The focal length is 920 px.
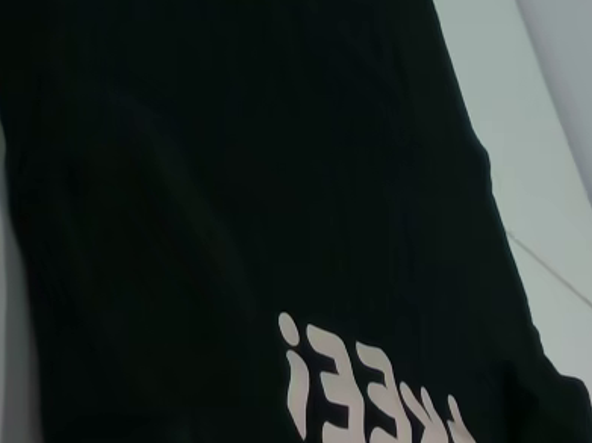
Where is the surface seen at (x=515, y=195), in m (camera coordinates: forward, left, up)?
(0.796, -0.183, 0.022)

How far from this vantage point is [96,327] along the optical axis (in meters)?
0.253

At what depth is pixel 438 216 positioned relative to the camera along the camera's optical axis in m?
0.575

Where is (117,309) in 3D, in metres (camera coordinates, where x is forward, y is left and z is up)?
(0.263, 0.051, -0.025)

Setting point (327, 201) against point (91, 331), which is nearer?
point (91, 331)

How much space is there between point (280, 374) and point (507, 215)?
44.8 centimetres

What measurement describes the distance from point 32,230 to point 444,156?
420mm

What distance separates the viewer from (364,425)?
0.381 metres

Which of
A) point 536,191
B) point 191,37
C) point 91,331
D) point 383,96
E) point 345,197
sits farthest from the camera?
point 536,191

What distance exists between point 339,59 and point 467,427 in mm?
213

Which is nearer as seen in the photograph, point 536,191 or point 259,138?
point 259,138

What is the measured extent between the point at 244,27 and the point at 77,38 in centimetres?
14.6

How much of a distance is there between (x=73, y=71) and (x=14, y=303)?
0.078 meters

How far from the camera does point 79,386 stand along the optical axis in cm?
24.3

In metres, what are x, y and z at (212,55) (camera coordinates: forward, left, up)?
(0.395, 0.036, 0.072)

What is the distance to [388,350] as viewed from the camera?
433mm

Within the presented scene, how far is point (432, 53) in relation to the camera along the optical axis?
2.321ft

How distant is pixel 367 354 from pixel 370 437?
1.61 inches

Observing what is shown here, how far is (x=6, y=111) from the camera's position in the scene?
0.266 metres

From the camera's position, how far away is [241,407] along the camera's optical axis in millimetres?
301

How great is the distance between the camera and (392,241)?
495 millimetres

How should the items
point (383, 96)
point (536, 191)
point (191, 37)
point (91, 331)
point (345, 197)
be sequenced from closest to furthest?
point (91, 331), point (191, 37), point (345, 197), point (383, 96), point (536, 191)

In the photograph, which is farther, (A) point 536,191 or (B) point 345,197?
(A) point 536,191
